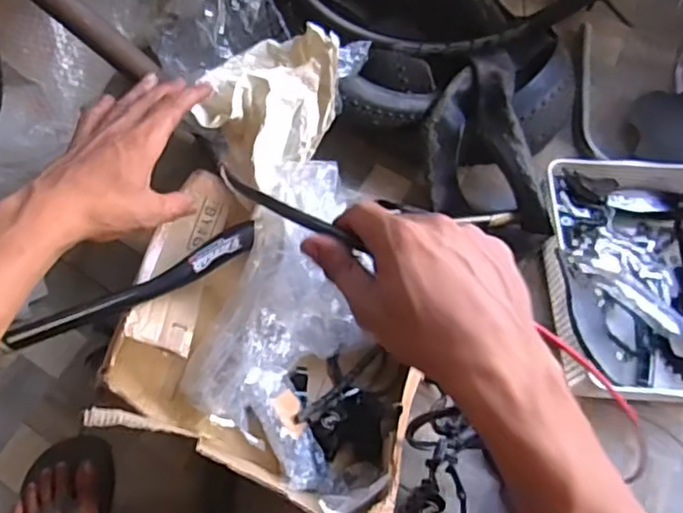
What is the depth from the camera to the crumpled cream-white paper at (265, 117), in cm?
77.1
